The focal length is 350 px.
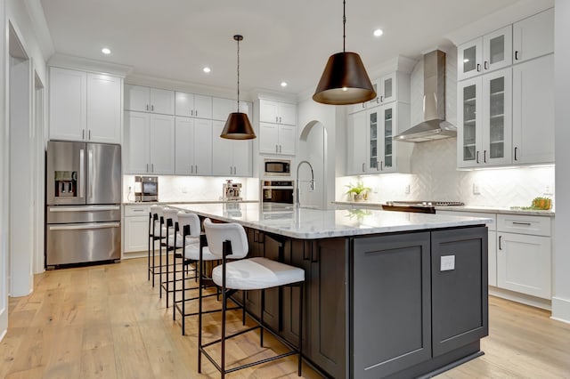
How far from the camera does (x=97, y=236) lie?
16.1 ft

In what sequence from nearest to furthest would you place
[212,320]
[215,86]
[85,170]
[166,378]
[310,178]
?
[166,378] < [212,320] < [85,170] < [215,86] < [310,178]

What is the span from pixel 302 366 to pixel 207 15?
11.2ft

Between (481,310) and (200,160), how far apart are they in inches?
198

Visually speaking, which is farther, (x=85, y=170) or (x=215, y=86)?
(x=215, y=86)

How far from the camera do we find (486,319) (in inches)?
90.3

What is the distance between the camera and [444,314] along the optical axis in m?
2.08

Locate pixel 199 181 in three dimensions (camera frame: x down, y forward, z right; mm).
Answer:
(-142, 6492, -1594)

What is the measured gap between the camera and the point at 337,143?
5.80 metres

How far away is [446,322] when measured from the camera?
2.08 meters

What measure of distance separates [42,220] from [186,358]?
349 cm

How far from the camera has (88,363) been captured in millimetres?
2148

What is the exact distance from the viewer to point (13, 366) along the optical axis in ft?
6.86

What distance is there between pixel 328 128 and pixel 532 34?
10.3ft

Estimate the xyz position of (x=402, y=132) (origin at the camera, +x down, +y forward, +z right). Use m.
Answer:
(-0.83, 4.98, 1.68)

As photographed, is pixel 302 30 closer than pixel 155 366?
No

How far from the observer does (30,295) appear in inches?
138

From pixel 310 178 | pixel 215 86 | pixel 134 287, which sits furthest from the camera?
pixel 310 178

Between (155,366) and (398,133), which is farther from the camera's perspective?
(398,133)

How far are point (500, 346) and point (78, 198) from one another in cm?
499

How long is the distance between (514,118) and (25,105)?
494 cm

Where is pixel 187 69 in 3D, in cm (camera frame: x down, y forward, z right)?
(-183, 530, -149)

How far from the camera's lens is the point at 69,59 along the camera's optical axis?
4.77 metres
